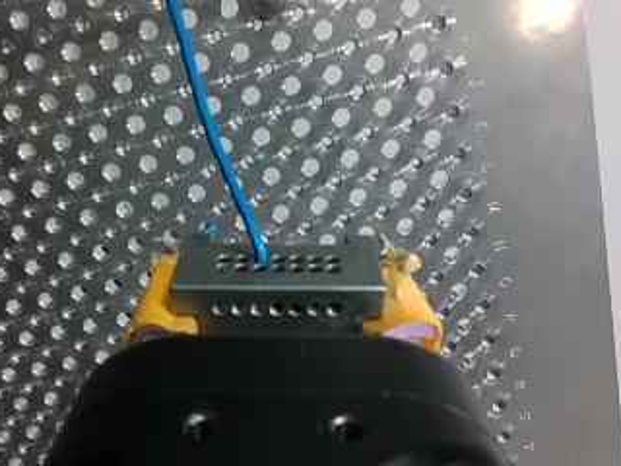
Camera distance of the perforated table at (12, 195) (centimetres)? 30.6 centimetres
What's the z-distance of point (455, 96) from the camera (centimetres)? 30.2 centimetres
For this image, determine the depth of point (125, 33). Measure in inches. 11.1 inches
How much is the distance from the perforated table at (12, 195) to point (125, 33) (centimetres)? 10.6 centimetres
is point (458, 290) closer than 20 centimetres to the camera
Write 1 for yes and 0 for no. 0
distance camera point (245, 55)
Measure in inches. 11.2 inches
